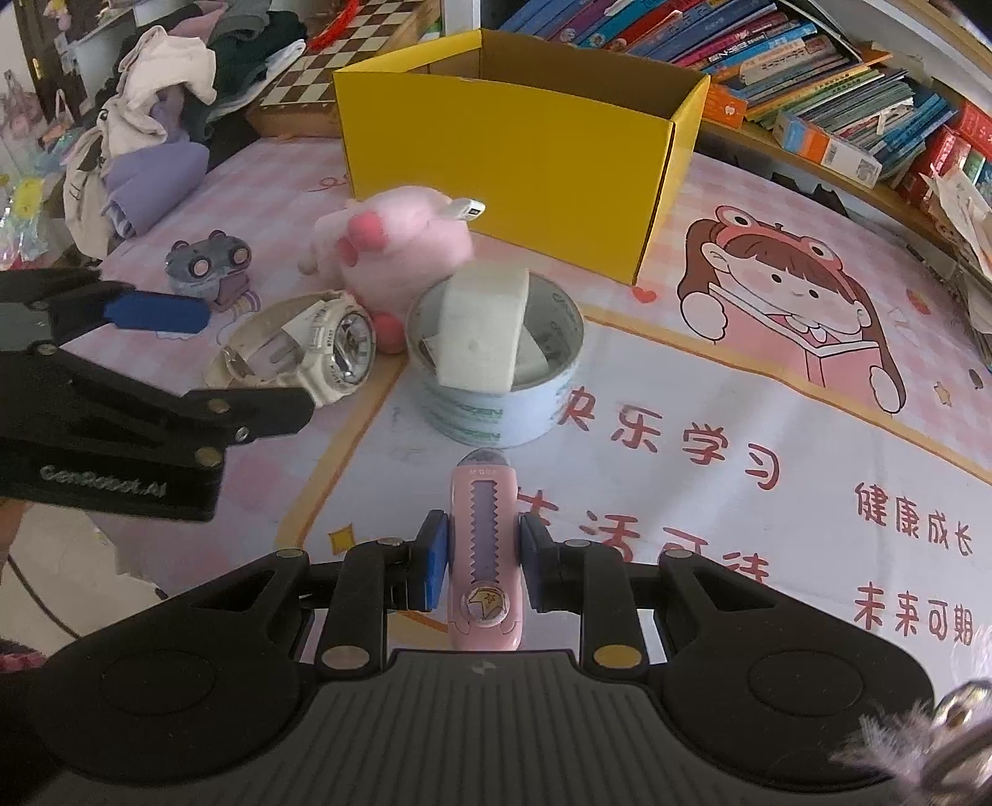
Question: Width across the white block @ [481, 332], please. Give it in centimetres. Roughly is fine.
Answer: That'd be about 3 cm.

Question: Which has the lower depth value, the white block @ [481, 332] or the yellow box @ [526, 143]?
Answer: The closer one is the white block.

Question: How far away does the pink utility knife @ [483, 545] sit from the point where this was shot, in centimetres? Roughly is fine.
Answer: That's 14 cm.

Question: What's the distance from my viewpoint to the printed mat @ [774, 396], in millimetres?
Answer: About 239 mm from the camera.

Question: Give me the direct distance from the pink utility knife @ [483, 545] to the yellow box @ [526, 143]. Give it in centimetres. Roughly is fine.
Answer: It's about 23 cm.

